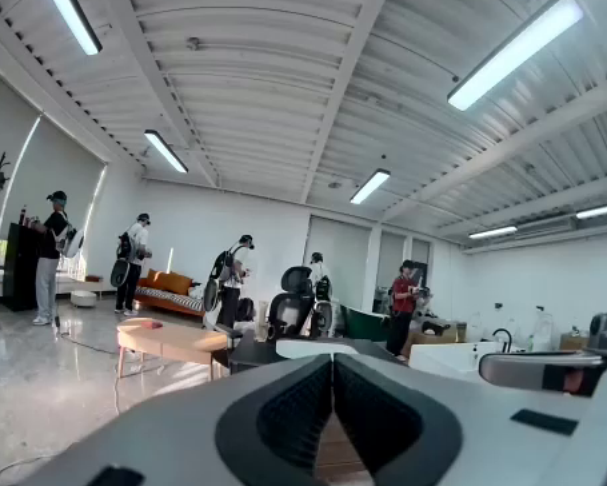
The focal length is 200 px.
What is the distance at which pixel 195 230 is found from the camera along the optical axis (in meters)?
4.155

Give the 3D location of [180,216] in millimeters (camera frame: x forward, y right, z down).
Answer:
(4146, -2676, -584)

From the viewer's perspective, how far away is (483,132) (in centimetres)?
153.9

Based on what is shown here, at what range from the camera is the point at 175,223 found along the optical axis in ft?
13.484

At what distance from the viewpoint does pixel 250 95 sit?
75.81 inches

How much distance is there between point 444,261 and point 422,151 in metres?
3.725

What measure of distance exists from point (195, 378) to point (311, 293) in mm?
1432

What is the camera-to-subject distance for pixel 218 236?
13.779ft

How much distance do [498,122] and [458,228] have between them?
3.265 meters

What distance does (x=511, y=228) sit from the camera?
8.984 ft

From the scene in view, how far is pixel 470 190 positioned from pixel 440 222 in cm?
170.6

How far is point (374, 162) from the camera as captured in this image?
2706 mm

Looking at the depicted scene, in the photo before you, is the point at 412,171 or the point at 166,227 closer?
the point at 412,171

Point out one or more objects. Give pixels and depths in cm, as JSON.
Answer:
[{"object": "low table", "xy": [171, 342], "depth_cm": 135.7}]

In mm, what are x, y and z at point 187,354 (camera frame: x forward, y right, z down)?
(1324, -905, 822)

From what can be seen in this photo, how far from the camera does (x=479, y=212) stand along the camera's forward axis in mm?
3240

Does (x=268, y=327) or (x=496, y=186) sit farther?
(x=496, y=186)
